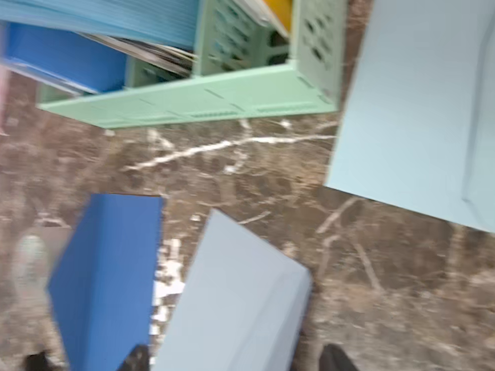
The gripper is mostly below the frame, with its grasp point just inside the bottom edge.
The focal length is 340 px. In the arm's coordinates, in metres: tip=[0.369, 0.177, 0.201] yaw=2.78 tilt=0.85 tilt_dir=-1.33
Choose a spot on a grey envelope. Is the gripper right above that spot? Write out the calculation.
Grey envelope: at (234, 286)
Spot straight below the gripper: (374, 293)
Error right in the picture: about -0.125 m
Error up in the picture: about -0.003 m
Picture right, in the arm's axes = (cos(yaw), sin(yaw)) = (cos(2.78), sin(2.78)) = (-0.935, 0.354)
Picture up, in the arm's axes = (-sin(yaw), cos(yaw)) = (-0.354, -0.935)
Move = error right * picture right + error up * picture up = -0.125 * (-0.935, 0.354) + (-0.003) * (-0.354, -0.935) = (0.118, -0.041) m
New position = tip + move = (0.369, 0.177) + (0.118, -0.041) = (0.487, 0.136) m
Distance to move = sqrt(0.118^2 + (-0.041)^2) = 0.125 m
Lined up (within 0.02 m)? 0.125 >= 0.02, so no
